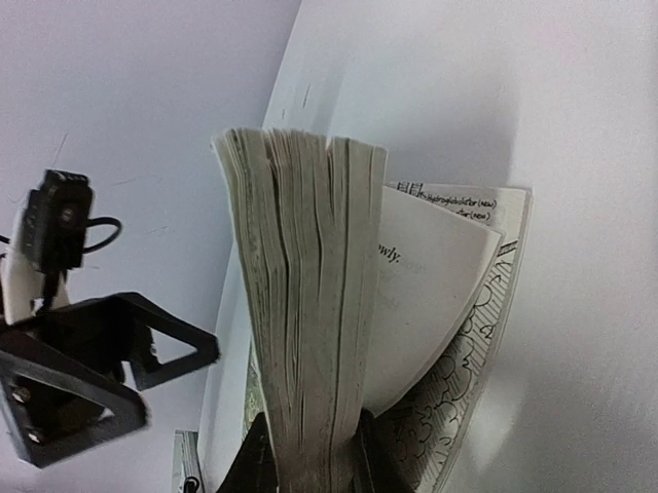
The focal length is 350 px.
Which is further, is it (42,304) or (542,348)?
(42,304)

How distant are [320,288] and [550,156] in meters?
0.074

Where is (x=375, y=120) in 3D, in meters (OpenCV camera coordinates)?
(0.029, -0.067, 0.179)

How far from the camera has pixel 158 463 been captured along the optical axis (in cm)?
50.2

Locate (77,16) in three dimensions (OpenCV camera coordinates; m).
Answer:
(-0.327, -0.309, 0.326)

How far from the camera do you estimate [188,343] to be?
191mm

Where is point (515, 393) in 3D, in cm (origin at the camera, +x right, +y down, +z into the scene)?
(5.3, 4.0, 8.1)

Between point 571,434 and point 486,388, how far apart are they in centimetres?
3.0

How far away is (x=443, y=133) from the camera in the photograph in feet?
0.421

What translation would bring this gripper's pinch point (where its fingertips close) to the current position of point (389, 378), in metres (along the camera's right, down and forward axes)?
(0.019, -0.011, 0.009)

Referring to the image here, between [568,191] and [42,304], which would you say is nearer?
[568,191]

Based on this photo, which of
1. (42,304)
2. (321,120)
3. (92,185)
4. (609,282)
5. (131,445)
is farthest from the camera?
(131,445)

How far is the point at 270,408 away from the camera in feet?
0.239

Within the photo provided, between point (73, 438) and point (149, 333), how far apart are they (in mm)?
89

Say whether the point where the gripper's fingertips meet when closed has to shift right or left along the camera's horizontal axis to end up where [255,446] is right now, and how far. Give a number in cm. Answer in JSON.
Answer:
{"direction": "left", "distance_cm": 1.8}

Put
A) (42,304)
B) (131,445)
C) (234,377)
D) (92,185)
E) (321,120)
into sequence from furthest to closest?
(131,445), (92,185), (234,377), (321,120), (42,304)

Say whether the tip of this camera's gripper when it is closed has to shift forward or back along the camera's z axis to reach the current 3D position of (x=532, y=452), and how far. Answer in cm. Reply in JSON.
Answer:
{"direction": "back", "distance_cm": 2.4}

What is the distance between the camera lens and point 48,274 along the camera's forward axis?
16.1 cm

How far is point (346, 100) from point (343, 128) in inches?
0.91

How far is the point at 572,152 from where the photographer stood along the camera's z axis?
7.7 cm

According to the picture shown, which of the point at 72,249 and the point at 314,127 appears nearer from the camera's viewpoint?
the point at 72,249

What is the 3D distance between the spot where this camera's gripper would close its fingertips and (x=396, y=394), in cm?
2.3

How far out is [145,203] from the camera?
0.419m

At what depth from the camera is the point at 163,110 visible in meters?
0.403

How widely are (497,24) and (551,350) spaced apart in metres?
0.116

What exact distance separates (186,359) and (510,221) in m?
0.183

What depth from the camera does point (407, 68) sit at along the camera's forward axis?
159 mm
